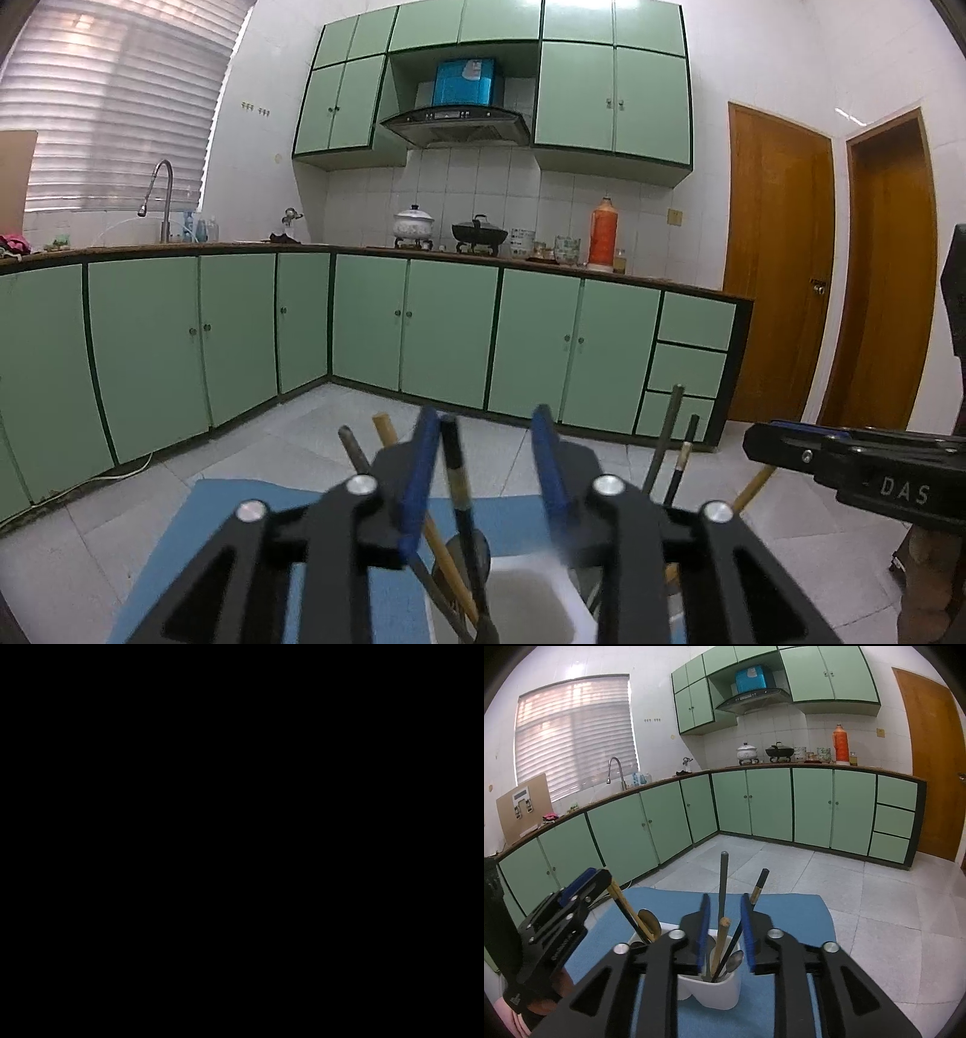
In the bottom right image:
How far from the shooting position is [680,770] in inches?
87.96

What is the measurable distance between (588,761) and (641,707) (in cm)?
93.8

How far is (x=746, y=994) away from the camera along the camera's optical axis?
0.759ft

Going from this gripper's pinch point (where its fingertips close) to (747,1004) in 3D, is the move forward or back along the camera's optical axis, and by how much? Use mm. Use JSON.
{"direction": "forward", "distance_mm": 85}

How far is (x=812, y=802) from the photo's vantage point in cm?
140.1

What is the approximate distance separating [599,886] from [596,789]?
1903 mm

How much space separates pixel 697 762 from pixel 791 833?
1671 mm

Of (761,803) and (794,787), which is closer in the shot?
(794,787)

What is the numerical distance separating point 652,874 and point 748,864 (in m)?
0.887

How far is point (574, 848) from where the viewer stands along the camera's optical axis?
1038 millimetres

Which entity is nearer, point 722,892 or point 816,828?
point 722,892

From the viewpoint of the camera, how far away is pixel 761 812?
5.848ft

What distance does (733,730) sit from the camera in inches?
80.96

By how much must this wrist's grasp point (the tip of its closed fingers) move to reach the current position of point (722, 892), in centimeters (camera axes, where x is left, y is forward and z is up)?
(0.4, 5.0, -0.4)

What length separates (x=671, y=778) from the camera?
64.19 inches

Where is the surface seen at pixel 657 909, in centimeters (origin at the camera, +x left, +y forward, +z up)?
(17.7, 44.6, -15.0)

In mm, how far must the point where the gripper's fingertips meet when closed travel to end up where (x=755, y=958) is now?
63

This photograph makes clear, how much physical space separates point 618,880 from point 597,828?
474 mm

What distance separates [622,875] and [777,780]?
5.166 feet

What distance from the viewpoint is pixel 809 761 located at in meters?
1.361

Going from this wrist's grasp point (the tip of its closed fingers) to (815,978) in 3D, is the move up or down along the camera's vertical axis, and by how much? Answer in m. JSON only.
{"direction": "down", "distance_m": 0.022}

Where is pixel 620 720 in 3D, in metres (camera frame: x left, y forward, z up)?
(1.165, 1.436, 1.459)

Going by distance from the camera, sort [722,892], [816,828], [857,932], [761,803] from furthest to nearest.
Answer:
1. [761,803]
2. [816,828]
3. [857,932]
4. [722,892]

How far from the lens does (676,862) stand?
1768 millimetres

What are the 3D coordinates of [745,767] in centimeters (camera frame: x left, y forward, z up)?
(-19.8, 164.8, 81.0)

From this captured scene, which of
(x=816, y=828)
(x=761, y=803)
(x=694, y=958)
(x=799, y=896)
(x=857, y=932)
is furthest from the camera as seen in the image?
(x=761, y=803)

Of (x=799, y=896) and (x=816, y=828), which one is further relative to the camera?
(x=816, y=828)
